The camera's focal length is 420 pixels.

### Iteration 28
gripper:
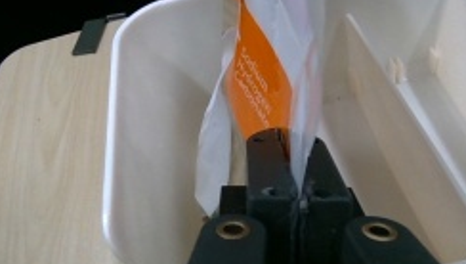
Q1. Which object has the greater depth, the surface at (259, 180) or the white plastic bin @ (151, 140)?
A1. The white plastic bin @ (151, 140)

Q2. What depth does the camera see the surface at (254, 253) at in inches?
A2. 2.5 inches


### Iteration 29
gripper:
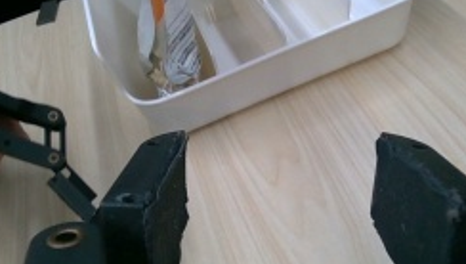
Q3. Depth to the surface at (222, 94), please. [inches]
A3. 11.6 inches

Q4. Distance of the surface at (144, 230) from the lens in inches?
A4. 2.8 inches

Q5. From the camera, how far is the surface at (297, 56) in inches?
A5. 11.5 inches

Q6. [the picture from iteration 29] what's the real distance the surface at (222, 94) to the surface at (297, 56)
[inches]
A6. 2.3 inches

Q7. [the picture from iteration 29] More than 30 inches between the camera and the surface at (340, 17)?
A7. No

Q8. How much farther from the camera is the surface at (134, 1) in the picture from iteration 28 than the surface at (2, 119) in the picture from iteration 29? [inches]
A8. 31.7 inches

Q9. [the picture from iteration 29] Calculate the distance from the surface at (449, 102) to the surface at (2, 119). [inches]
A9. 11.2 inches

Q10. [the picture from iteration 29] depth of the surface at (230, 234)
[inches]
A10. 10.4 inches

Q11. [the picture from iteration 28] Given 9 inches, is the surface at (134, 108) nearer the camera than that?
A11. Yes

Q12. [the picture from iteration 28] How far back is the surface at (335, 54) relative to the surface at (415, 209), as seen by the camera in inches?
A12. 1.4 inches

